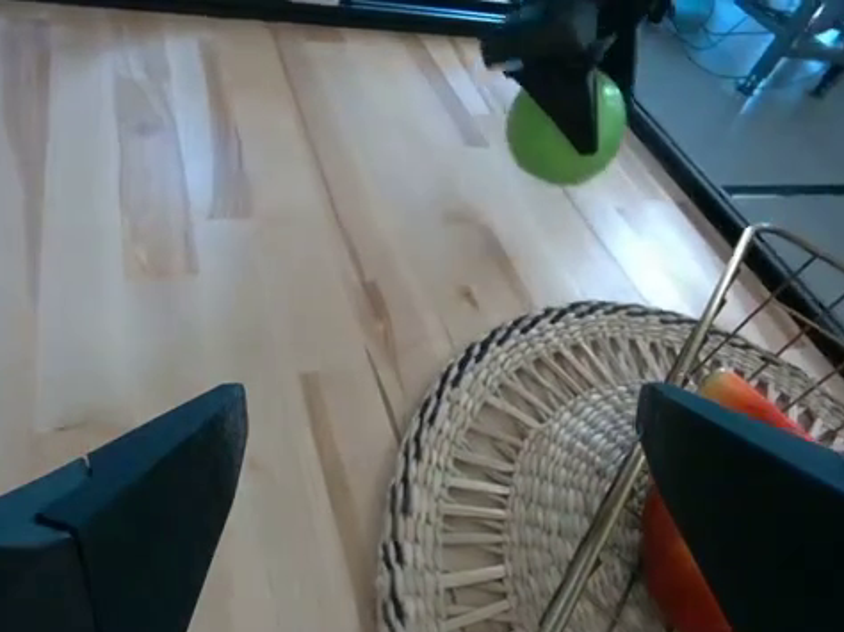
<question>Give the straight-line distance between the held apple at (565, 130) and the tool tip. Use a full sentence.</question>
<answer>From the fingertips, the distance to the held apple at (565, 130) comes to 30.5 centimeters.</answer>
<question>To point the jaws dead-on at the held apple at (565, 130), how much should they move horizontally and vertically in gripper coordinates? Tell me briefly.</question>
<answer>You'd move 9.1 centimeters to the right and 4.0 centimeters up.</answer>
